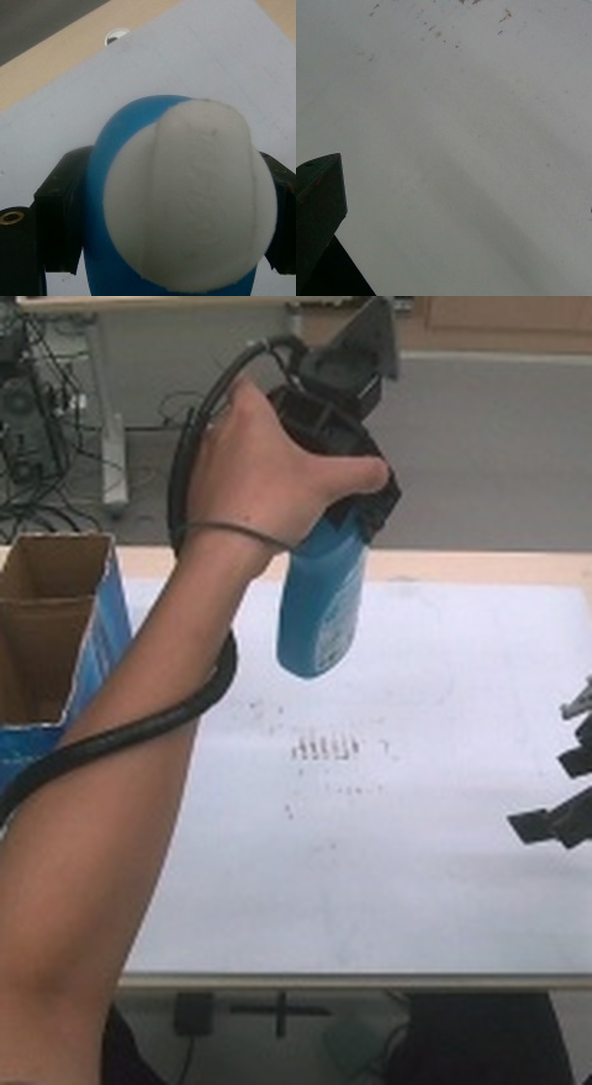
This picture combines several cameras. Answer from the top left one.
Prompt: I'm trying to tell which is farther from the camera, the surface at (123, 82) or the surface at (63, 231).
a: the surface at (63, 231) b: the surface at (123, 82)
Response: b

Prompt: I'm trying to tell which is farther from the camera, the surface at (72, 220) or the surface at (200, 27).
a: the surface at (72, 220) b: the surface at (200, 27)
Response: b

Prompt: I'm trying to tell which is farther from the camera, the surface at (74, 126) or the surface at (58, 216).
a: the surface at (58, 216) b: the surface at (74, 126)
Response: b

Prompt: Can you tell how far the surface at (27, 140) is from the camera?
a: 67.4 cm b: 107.6 cm c: 42.2 cm d: 171.9 cm
Response: c

